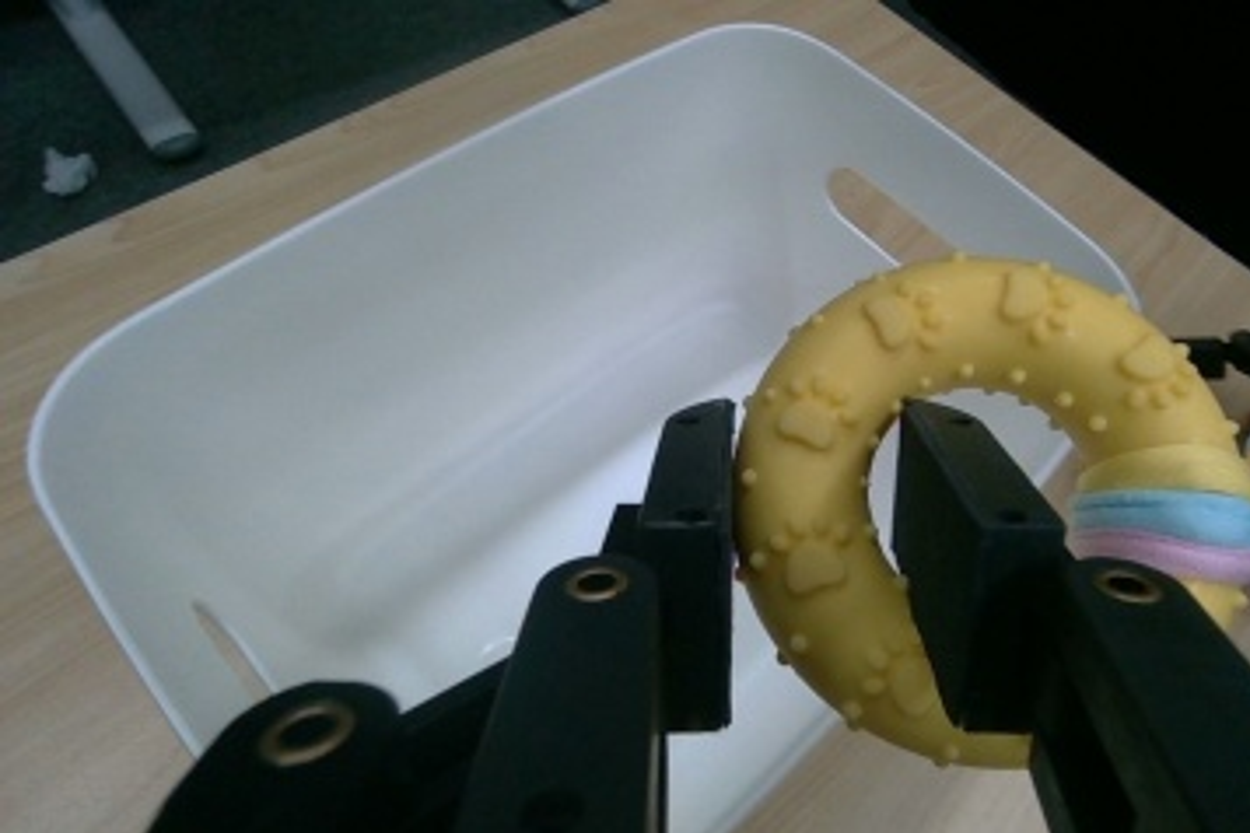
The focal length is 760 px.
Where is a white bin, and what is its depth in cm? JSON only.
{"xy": [404, 351], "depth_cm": 26.3}
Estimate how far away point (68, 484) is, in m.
0.170
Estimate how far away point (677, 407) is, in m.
0.355
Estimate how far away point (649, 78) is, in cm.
26.5
